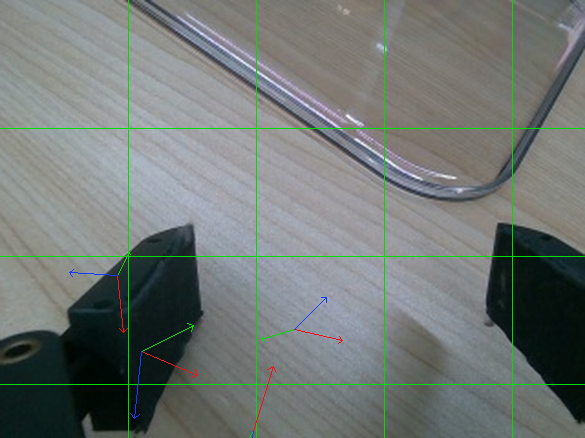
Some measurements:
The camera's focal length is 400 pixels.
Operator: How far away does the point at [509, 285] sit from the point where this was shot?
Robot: 8.7 centimetres.
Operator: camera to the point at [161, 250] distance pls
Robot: 7.7 centimetres or so.
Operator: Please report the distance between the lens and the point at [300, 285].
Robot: Around 11.8 centimetres.
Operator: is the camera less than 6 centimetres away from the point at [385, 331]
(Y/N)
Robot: N
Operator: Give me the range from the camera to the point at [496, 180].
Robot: The camera is 15.5 centimetres from the point at [496, 180].
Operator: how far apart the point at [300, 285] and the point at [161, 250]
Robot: Approximately 5.1 centimetres.
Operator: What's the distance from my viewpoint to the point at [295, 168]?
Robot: Around 14.1 centimetres.
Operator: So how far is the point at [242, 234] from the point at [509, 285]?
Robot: Around 7.5 centimetres.
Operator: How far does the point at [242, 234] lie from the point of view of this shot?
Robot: Approximately 12.4 centimetres.
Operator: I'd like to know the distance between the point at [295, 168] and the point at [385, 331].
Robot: Estimated: 6.3 centimetres.
